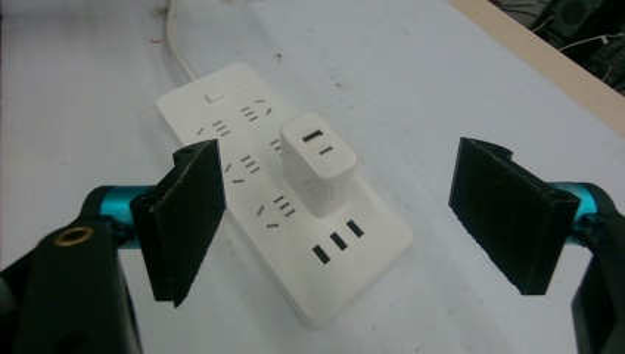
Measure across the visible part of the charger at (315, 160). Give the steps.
Real span: about 5.9 cm
Edge pixels: (286, 124), (346, 199)
Span in the image = sqrt((346 - 286)^2 + (199 - 124)^2) = 96 px
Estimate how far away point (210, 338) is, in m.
0.194
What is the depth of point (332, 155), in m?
0.175
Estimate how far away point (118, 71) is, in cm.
31.2
